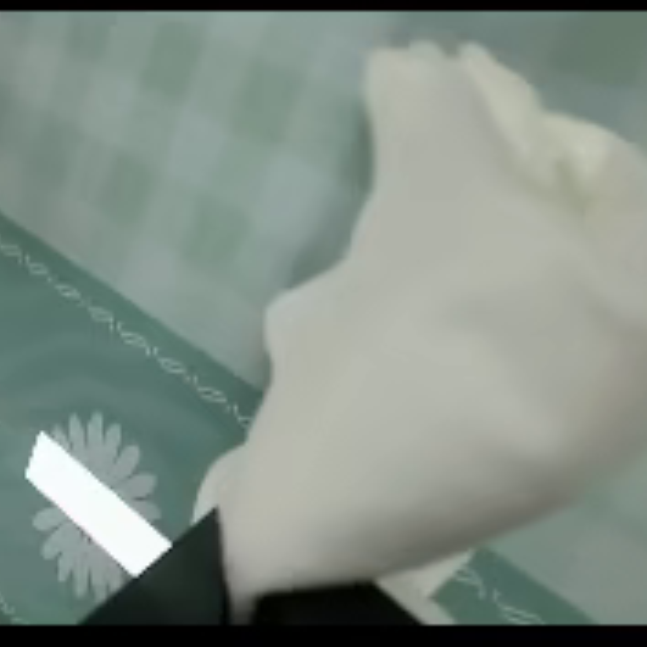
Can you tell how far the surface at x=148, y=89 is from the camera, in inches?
19.1 inches
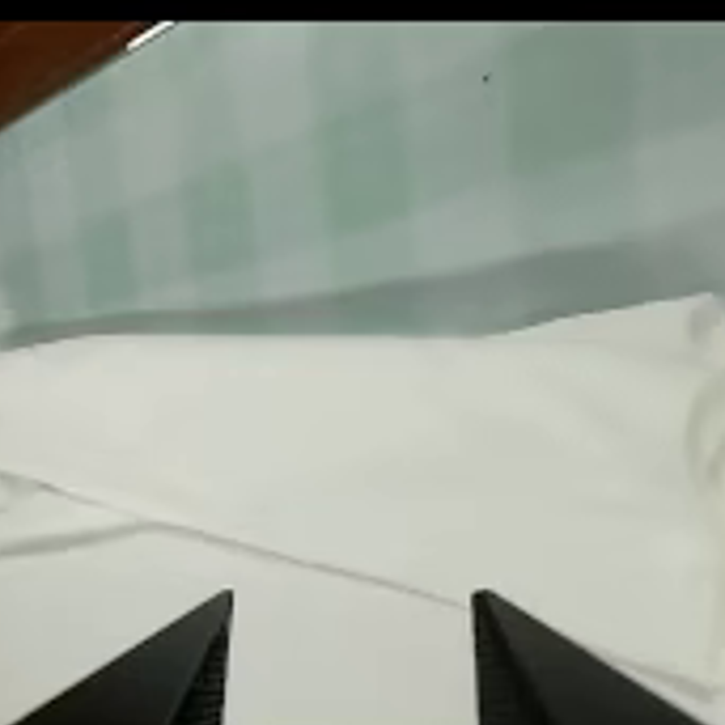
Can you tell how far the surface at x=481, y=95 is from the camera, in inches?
12.0 inches
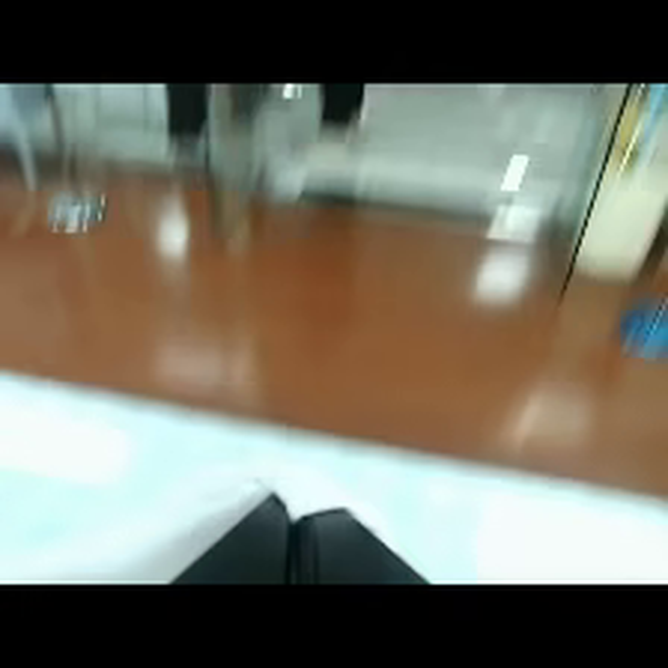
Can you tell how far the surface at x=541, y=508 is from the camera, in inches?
32.3 inches
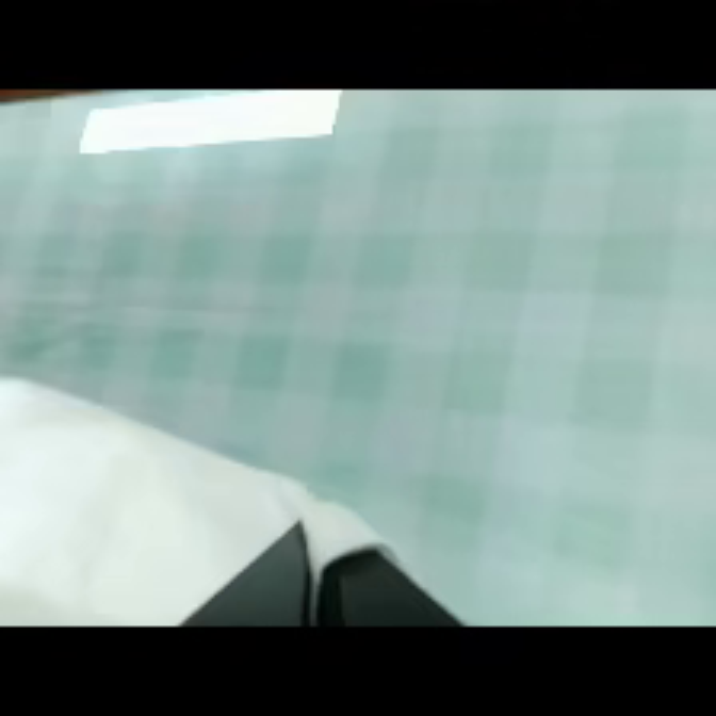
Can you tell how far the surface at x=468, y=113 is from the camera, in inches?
19.5 inches
